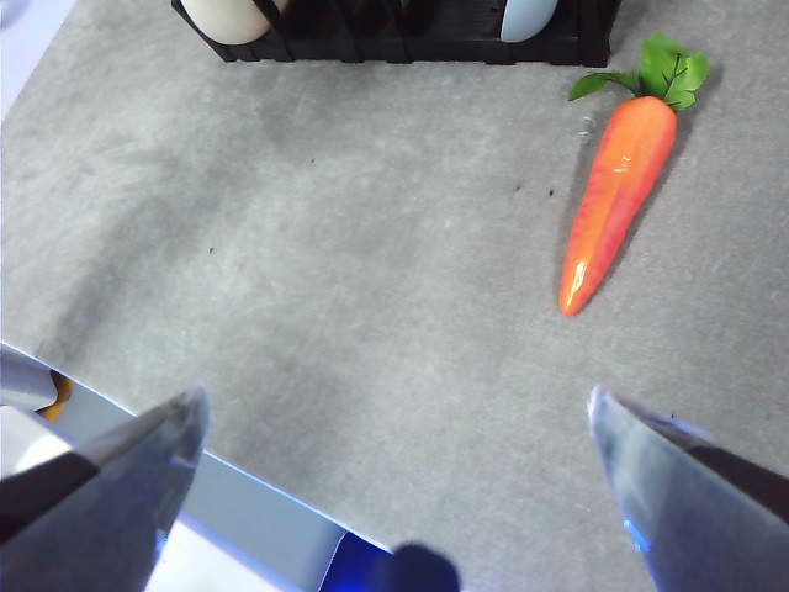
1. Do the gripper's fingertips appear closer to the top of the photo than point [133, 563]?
yes
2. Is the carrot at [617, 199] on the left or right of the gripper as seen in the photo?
right
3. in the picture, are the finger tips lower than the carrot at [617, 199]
yes
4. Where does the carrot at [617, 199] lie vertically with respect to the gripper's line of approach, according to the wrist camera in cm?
up: 0.5 cm
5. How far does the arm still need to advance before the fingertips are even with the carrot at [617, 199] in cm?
about 21.6 cm
